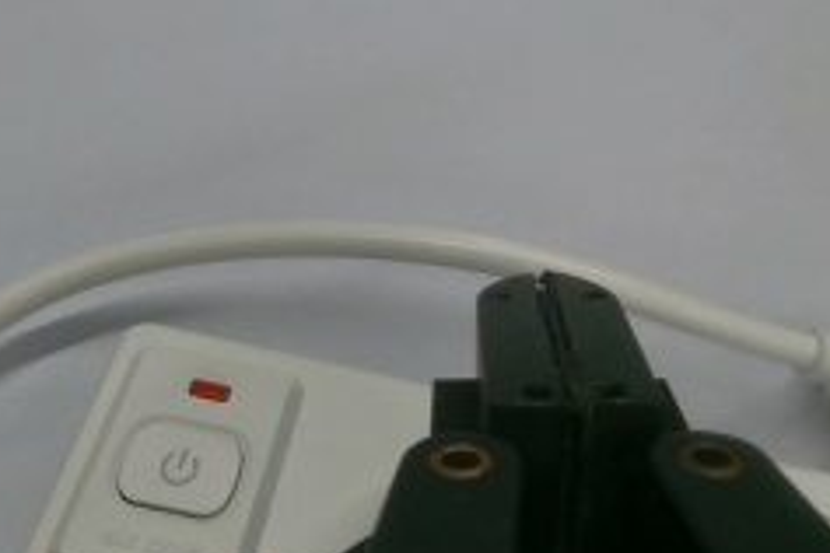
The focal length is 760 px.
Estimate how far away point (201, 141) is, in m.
0.188
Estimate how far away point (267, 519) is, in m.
0.120
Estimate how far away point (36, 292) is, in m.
0.144
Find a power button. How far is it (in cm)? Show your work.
Position in the image: (180, 460)
Edge pixels: (123, 455), (236, 480)
Size in pixels = √((236 - 123)² + (480 - 455)²) = 116 px
Physical size ≈ 1.8 cm
Distance = focal length · physical size / size in pixels = 760 · 1.8 / 116 = 11.8 cm
